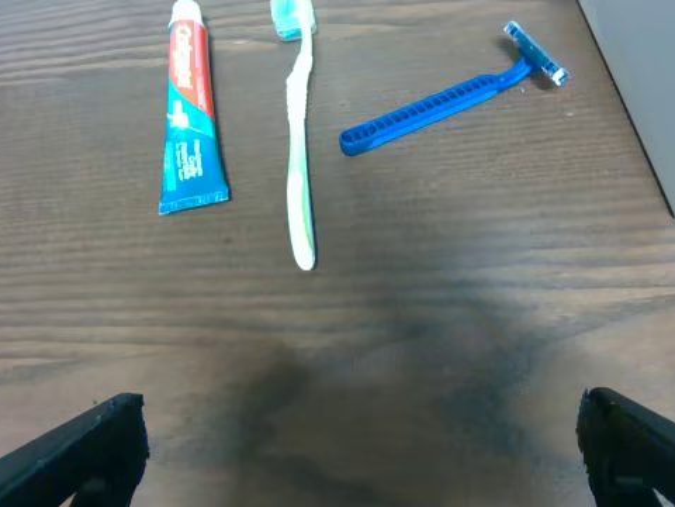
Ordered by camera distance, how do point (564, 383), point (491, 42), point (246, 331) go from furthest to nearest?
1. point (491, 42)
2. point (246, 331)
3. point (564, 383)

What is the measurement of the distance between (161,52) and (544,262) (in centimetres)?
25.4

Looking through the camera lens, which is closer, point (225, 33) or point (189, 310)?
point (189, 310)

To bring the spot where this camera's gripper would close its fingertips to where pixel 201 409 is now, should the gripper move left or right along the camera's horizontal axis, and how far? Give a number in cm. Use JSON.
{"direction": "left", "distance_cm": 5.5}

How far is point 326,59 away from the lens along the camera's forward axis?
0.262 meters

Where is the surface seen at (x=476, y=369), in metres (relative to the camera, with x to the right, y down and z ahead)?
(0.053, 0.044, 0.171)

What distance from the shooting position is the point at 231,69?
26.9 cm

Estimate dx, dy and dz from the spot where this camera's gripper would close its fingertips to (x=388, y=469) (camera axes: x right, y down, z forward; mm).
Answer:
(16, 42, 65)

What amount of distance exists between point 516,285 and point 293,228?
3.91 inches

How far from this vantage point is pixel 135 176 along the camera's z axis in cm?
24.1

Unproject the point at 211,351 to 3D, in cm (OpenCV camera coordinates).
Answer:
(-5.2, 4.0, 19.1)

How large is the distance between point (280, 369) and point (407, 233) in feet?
0.261

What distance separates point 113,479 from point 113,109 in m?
0.236

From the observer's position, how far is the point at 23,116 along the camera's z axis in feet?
0.905

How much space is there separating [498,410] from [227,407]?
103mm

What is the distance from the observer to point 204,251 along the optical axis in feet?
0.700

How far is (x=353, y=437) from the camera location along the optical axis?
167 mm

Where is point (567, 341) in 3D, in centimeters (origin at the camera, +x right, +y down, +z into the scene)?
(8.8, 3.4, 17.1)

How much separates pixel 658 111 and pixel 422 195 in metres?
0.106

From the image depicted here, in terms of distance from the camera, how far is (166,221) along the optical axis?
0.736 ft

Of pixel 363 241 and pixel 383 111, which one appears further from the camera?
pixel 383 111

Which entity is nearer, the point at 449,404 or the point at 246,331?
the point at 449,404

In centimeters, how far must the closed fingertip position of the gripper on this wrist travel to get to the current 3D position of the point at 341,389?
8.3

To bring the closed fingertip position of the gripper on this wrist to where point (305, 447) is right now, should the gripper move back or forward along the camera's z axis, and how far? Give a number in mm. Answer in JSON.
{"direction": "forward", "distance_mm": 73}

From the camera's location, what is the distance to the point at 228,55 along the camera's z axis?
27.5 cm

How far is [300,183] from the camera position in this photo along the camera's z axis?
21.8cm

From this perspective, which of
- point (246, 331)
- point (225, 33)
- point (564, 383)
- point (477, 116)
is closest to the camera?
point (564, 383)
